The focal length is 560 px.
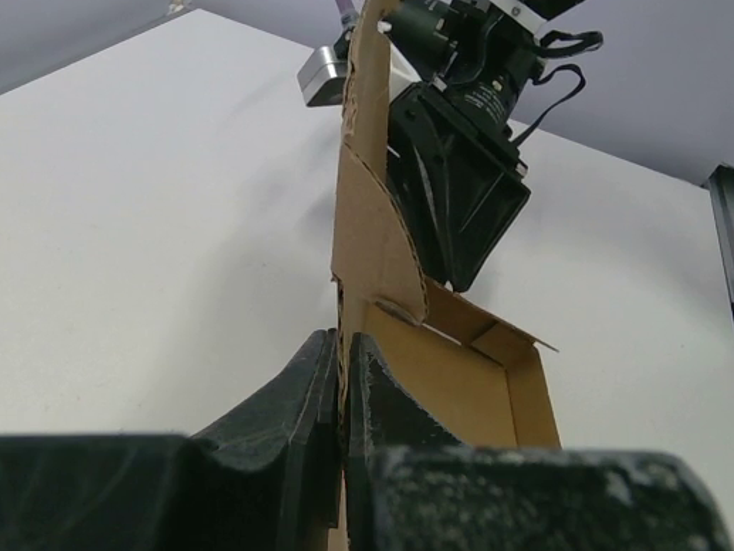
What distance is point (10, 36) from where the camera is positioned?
1.842ft

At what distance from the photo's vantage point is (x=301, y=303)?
0.404 m

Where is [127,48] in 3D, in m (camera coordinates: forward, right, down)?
(0.631, -0.274, -0.259)

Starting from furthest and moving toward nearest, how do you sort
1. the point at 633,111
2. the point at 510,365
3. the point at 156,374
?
the point at 633,111 → the point at 510,365 → the point at 156,374

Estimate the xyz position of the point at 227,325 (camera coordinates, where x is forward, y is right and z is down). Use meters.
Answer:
(0.377, -0.094, 0.034)

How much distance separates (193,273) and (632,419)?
329 millimetres

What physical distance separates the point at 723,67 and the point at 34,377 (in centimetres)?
72.0

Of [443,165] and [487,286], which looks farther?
[487,286]

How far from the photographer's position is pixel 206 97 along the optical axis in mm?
590

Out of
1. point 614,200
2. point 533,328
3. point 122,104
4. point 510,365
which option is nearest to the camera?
point 510,365

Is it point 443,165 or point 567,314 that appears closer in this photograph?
point 443,165

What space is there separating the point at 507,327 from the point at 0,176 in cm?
40.6

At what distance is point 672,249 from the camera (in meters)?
0.553

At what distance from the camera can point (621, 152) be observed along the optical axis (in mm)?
708

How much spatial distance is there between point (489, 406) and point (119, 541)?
32.6cm

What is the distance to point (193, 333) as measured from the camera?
1.201 ft

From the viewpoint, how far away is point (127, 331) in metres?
0.357

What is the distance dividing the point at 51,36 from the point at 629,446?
69.0cm

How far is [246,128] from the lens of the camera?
55.8 cm

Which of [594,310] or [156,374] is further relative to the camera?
[594,310]

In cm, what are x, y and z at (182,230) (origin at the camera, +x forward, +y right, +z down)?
(43.4, -14.4, -3.5)

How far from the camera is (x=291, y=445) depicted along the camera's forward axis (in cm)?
7.4

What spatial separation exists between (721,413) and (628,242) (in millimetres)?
194
